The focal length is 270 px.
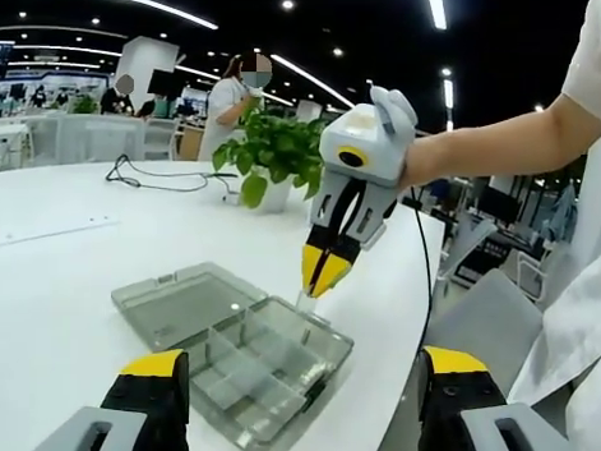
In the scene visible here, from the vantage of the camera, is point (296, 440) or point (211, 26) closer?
point (296, 440)

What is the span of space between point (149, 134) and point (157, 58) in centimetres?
312.0

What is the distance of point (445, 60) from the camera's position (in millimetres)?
3145

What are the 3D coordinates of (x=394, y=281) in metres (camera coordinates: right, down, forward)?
(0.208, 0.123, 0.558)

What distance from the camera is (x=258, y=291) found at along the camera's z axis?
13.02 inches

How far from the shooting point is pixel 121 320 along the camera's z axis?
0.812 feet

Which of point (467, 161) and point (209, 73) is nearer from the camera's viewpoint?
point (467, 161)

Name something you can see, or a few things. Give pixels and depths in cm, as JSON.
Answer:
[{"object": "potted plant", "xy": [276, 153], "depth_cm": 69.2}]

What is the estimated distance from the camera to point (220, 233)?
0.553 meters

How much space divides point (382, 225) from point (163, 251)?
35.9 cm

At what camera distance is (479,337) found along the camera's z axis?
0.866 ft

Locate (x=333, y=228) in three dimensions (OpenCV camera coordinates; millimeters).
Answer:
(33, 2, 266)

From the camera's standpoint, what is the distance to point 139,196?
62.7 centimetres

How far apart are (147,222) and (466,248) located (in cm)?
141.7

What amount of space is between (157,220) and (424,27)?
3.902 metres

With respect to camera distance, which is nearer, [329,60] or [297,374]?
[297,374]

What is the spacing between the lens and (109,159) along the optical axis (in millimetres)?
948

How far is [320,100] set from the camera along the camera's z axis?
18.647ft
